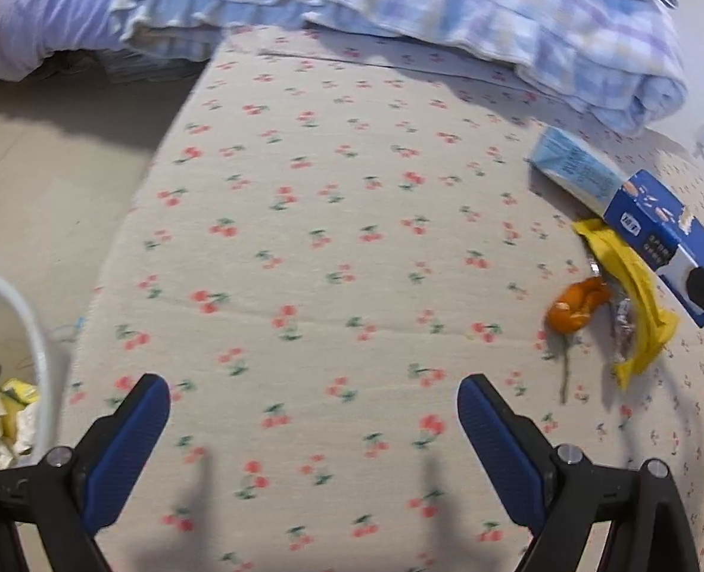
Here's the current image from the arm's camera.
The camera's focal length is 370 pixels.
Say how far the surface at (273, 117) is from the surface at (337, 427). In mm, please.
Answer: Around 216 millimetres, point to point.
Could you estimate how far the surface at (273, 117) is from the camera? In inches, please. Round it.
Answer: I'd say 10 inches.
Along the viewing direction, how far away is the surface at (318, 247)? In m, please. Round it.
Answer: Around 0.20 metres.
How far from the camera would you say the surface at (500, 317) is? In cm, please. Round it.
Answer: About 20 centimetres from the camera.
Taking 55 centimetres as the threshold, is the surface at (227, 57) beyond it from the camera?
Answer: No.
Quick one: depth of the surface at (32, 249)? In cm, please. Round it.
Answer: Close to 48 centimetres.
